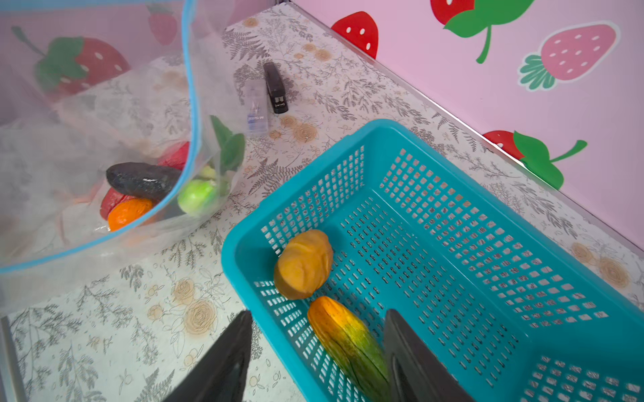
[request] If a curtain were drawn across the photo starting from the left edge, would the teal basket near (453, 215) be hidden before the centre is?
[reply] no
[request] To grab the dark eggplant near (143, 179) from the side while staying clear of the green-orange cucumber near (348, 342), approach from its right or left side, camera's view?
[reply] left
[request] If y grows downward from the top of the photo, does the dark eggplant near (143, 179) have a bigger y than the green-orange cucumber near (348, 342)?
[reply] no
[request] To get the teal basket near (453, 215) more centred, should the arm rotate the camera a bit right?
[reply] yes
[request] From the camera's view, is the claim 'the green-orange cucumber near (348, 342) is not left of the dark eggplant near (143, 179)' mistaken?
[reply] no
[request] If the robot must leave behind whichever item appears nearer the bottom of the photo, which of the green-orange cucumber near (348, 342) or the dark eggplant near (143, 179) does it take?
[reply] the dark eggplant
